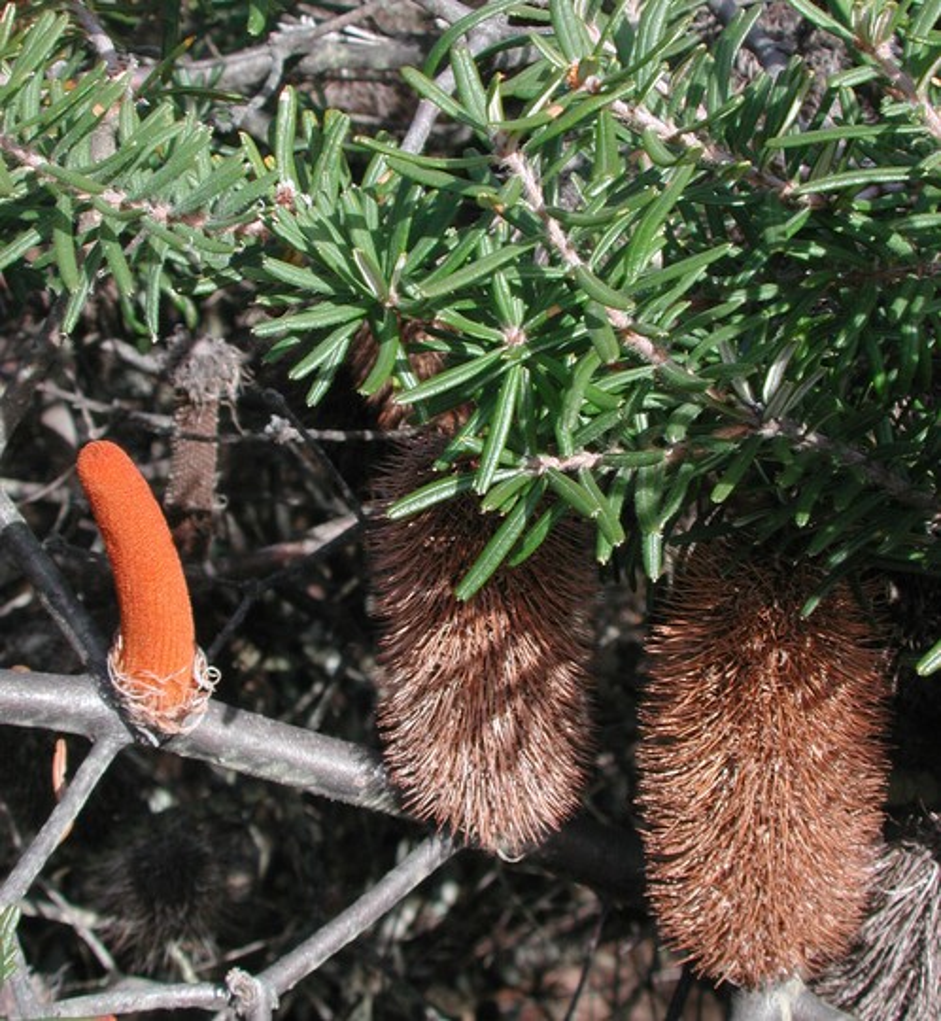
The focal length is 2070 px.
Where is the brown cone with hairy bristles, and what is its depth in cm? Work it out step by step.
Pixel: (762, 766)
Opposite edges: (758, 554), (758, 986)
Size in the image = 986 − 554 = 432 px
True size ≈ 11.0 cm
Distance = focal length × true size / size in the image = 2070 × 11.0 / 432 = 52.7 cm
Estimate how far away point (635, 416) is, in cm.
49.5
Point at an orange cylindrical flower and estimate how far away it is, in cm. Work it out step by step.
Pixel: (146, 596)
Opposite edges: (104, 441), (176, 728)
Size in the image = √((176 − 104)² + (728 − 441)²) = 296 px
True size ≈ 7.5 cm
Distance = focal length × true size / size in the image = 2070 × 7.5 / 296 = 52.4 cm
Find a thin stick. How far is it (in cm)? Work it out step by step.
Pixel: (359, 916)
Opposite edges: (271, 986), (450, 842)
Size in the image = √((450 − 271)² + (986 − 842)²) = 230 px
True size ≈ 6.6 cm
Distance = focal length × true size / size in the image = 2070 × 6.6 / 230 = 59.4 cm
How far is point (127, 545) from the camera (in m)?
0.498
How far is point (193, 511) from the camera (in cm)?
73.1
